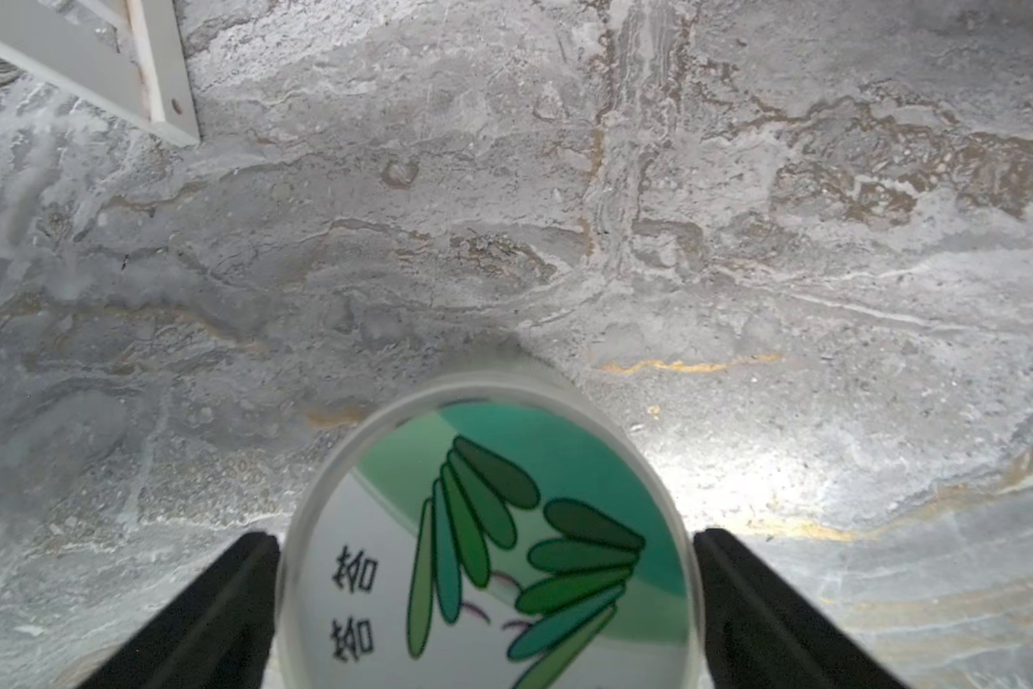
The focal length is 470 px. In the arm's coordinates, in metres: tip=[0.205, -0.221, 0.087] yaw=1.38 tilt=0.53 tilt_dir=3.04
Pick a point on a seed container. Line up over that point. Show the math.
Seed container: pixel (491, 577)
Where the gripper would land: (487, 560)
Error right in the picture ≈ 0.001 m
Error up in the picture ≈ 0.001 m
Picture right, in the arm's axes = (cos(yaw), sin(yaw)) = (cos(1.38), sin(1.38)) = (0.190, 0.982)
Picture up, in the arm's axes = (-sin(yaw), cos(yaw)) = (-0.982, 0.190)
Move = error right × picture right + error up × picture up = 0.001 × (0.190, 0.982) + 0.001 × (-0.982, 0.190) = (-0.001, 0.001) m
Target = tip + move = (0.205, -0.221) + (-0.001, 0.001) = (0.204, -0.220) m
Length of the move = √((-0.001)² + 0.001²) = 0.001 m
Lined up before the move (within 0.02 m)? 0.001 < 0.02, so yes
